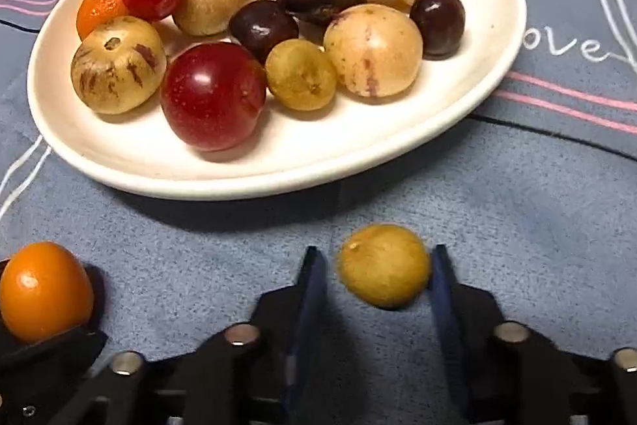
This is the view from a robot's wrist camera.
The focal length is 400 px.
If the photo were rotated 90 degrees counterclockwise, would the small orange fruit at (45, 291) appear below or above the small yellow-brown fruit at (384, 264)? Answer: Below.
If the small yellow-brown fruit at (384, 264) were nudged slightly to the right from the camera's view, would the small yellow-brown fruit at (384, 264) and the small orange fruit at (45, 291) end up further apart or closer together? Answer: Further apart.
